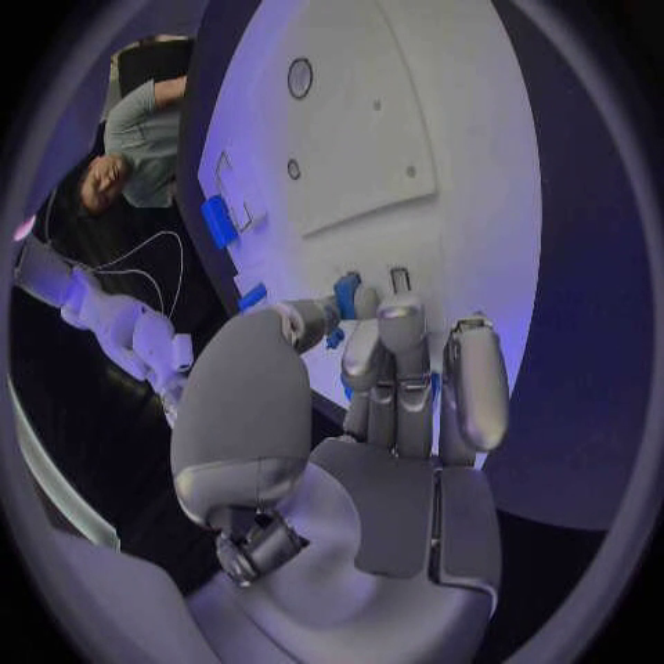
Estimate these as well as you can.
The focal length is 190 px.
1. How far would I have to move to get from point x=289, y=260 to point x=389, y=134 in a straight line (centimetres)? Return JSON.
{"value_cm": 14}
2. Which has more distance from the camera: point x=490, y=259 or point x=299, y=217? Return JSON.
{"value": "point x=299, y=217"}
3. Relative to the camera, is point x=418, y=186 nearer than point x=222, y=158? Return JSON.
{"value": true}
4. Range to point x=289, y=260 (centimetres)? Return JSON.
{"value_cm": 18}
5. Estimate how far from the lens point x=437, y=375 is. Give it in centimetres. Return JSON.
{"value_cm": 14}
